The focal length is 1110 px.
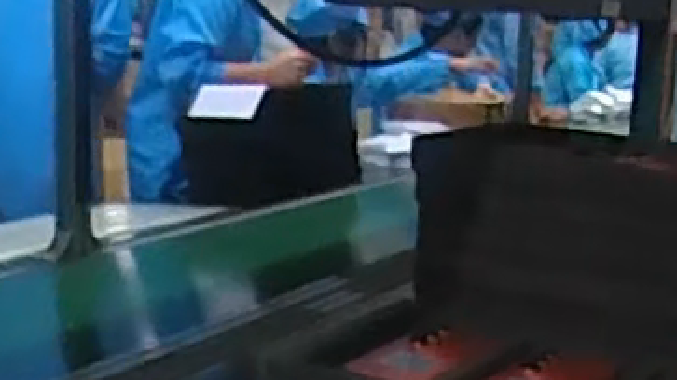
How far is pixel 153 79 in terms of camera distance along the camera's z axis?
249.2cm

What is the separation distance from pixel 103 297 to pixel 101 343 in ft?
0.259

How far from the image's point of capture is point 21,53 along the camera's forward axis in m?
2.450

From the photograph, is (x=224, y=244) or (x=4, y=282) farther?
(x=224, y=244)

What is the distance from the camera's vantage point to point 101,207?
2736 mm

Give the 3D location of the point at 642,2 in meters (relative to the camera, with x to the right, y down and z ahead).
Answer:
(0.344, -0.213, 1.242)

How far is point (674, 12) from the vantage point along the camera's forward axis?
130.4 centimetres

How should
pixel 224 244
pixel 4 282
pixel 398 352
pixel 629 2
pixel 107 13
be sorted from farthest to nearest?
pixel 107 13 > pixel 224 244 > pixel 4 282 > pixel 629 2 > pixel 398 352

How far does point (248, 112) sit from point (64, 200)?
555 mm

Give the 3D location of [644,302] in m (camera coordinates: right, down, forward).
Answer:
(0.259, 0.095, 0.922)

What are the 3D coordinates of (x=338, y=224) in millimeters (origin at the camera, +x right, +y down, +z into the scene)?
(1, 76, 2462)

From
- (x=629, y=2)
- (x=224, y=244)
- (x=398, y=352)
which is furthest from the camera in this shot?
(x=224, y=244)

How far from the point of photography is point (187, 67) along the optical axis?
8.107 feet

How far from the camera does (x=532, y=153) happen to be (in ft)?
3.056

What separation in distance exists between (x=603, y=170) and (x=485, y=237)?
0.379 ft

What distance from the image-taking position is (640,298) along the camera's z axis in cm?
92.4

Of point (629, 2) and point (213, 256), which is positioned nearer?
point (629, 2)

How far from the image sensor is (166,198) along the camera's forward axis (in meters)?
2.642

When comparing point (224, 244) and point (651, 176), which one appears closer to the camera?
point (651, 176)

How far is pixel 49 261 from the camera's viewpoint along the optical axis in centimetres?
182.8

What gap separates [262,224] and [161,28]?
20.96 inches

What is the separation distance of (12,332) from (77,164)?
11.01 inches

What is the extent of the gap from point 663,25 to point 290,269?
1.224 meters
